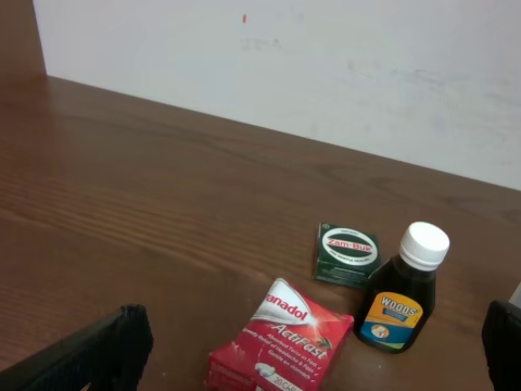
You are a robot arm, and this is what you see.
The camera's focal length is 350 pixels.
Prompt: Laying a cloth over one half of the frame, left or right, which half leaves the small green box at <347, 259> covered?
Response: Right.

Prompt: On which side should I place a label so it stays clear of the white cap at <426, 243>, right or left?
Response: Left.

